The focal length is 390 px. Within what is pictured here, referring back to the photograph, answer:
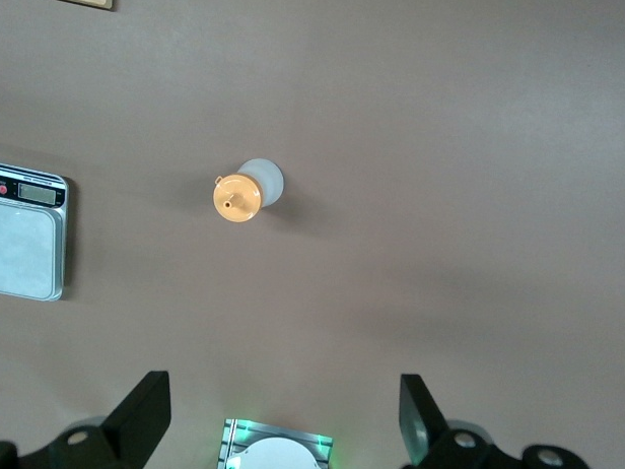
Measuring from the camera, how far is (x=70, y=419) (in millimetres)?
698

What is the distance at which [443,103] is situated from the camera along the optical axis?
0.55 metres

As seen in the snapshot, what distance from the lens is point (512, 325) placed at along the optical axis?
2.055ft

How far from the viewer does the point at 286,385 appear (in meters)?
0.67

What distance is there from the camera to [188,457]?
711 mm

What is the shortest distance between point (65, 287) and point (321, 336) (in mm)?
425

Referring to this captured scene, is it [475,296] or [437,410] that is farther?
[475,296]

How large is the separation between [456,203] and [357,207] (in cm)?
14.6

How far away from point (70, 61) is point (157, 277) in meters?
0.34

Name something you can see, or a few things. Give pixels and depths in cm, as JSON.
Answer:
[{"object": "bottle", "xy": [247, 193], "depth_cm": 42.9}]

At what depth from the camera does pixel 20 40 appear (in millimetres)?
548

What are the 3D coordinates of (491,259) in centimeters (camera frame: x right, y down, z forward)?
(27.6, 3.8, 60.1)

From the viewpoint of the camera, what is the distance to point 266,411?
0.68 meters

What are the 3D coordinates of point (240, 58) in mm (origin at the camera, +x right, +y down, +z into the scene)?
(-99, -244, 544)

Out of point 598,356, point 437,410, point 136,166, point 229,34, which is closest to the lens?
point 437,410

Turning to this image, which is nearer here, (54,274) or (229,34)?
(229,34)

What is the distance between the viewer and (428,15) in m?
0.52

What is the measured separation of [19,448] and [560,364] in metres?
0.97
